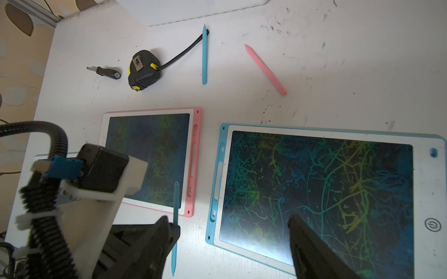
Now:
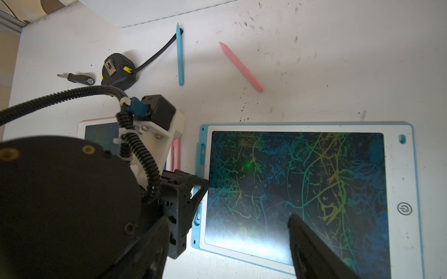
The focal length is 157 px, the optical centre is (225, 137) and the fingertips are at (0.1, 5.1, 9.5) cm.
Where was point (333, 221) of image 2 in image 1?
[354, 231]
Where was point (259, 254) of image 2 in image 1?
[273, 257]
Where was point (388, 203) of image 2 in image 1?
[415, 217]
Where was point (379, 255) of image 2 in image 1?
[402, 270]
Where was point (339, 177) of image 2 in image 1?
[362, 186]
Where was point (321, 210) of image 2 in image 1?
[341, 219]
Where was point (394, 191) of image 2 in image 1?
[422, 205]
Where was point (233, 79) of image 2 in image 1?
[256, 81]
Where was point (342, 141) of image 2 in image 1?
[367, 150]
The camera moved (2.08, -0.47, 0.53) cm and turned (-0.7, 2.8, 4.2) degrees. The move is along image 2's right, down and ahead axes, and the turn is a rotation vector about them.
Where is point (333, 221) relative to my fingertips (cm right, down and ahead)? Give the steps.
Same point in image 1: (354, 231)
Lens distortion: small
Without the rotation = (354, 231) rotated by (0.7, -2.8, -4.2) degrees = (347, 216)
Disparity in x = 347 - 333 = 14 px
Pixels from centre = 347 - 225 = 122 px
Depth = (focal length * move right - pixels from centre * move ahead) / disparity = (157 * 2.08 - 122 * 0.53) / 14 = (326.56 - 64.66) / 14 = 261.9 / 14 = 18.7 cm
Right of the camera: about 12.9 cm
Down from the camera: about 9.4 cm
From the fingertips = (right, down, depth) - fingertips = (12.9, 9.4, 18.7) - (0.1, 5.1, 9.5) = (12.8, 4.3, 9.2) cm
Between the fingers? no
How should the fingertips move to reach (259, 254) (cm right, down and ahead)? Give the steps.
Same point in image 1: (273, 257)
Lens distortion: small
Without the rotation = (273, 257) rotated by (0.7, -2.8, -4.2) degrees = (273, 249)
Disparity in x = 273 - 259 = 14 px
Pixels from centre = 273 - 225 = 48 px
Depth = (focal length * move right - pixels from centre * move ahead) / disparity = (157 * 2.08 - 48 * 0.53) / 14 = (326.56 - 25.44) / 14 = 301.12 / 14 = 21.5 cm
Right of the camera: about 4.6 cm
Down from the camera: about 15.1 cm
From the fingertips = (right, down, depth) - fingertips = (4.6, 15.1, 21.5) - (0.1, 5.1, 9.5) = (4.5, 10.0, 12.0) cm
Between the fingers? no
